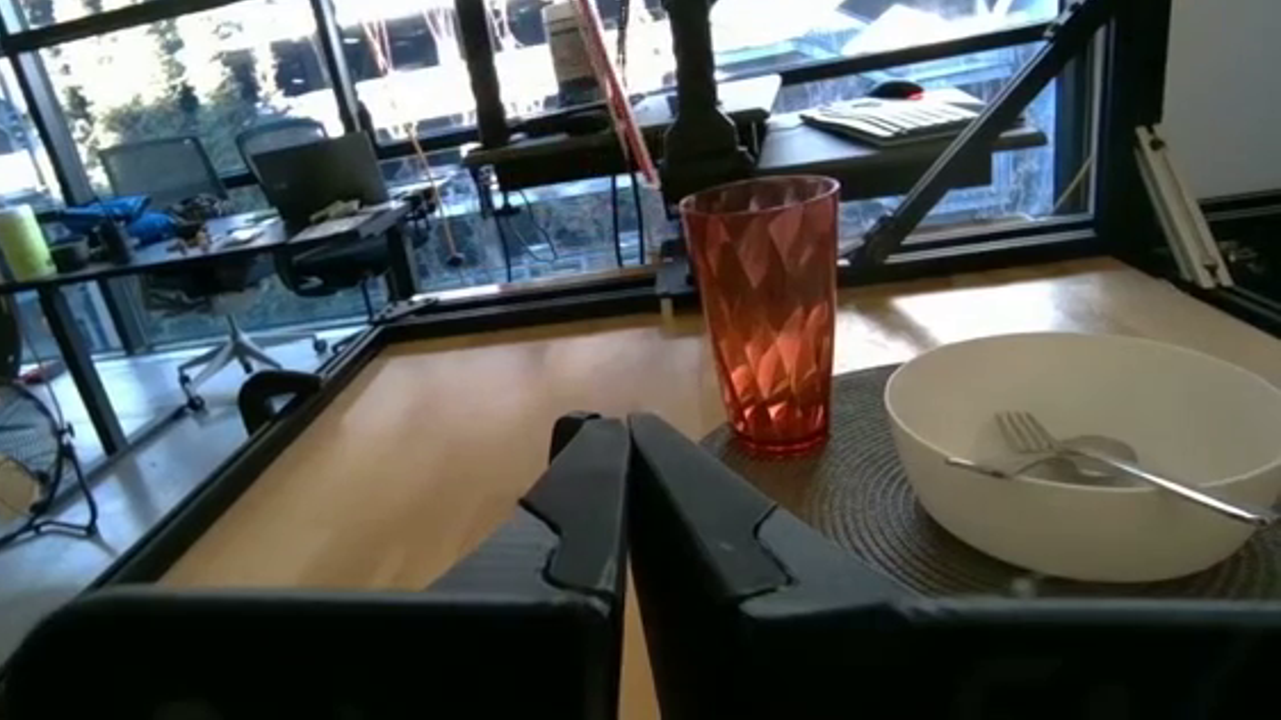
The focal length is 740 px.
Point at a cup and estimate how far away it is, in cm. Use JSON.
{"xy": [762, 222], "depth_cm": 40.6}
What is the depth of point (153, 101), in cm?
350.6
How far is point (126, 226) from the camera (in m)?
2.50
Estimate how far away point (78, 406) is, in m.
3.27
